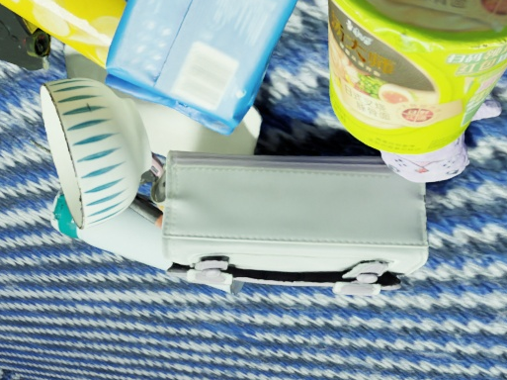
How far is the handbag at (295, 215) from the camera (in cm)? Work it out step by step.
Edge pixels: (163, 220), (426, 227)
True size across the view ≈ 21.2 cm
Size in the image = √((426 - 163)² + (227 - 220)²) = 263 px
Focal length ≈ 910 px
Distance = focal length × true size / size in the image = 910 × 21.2 / 263 = 73.4 cm
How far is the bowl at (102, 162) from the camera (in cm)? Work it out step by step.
Edge pixels: (67, 78), (107, 219)
True size across the view ≈ 11.3 cm
Size in the image = √((107 - 67)² + (219 - 78)²) = 147 px
Distance = focal length × true size / size in the image = 910 × 11.3 / 147 = 70.0 cm
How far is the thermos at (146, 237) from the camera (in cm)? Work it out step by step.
Edge pixels: (52, 212), (241, 283)
True size across the view ≈ 21.8 cm
Size in the image = √((241 - 52)² + (283 - 212)²) = 202 px
Distance = focal length × true size / size in the image = 910 × 21.8 / 202 = 98.2 cm
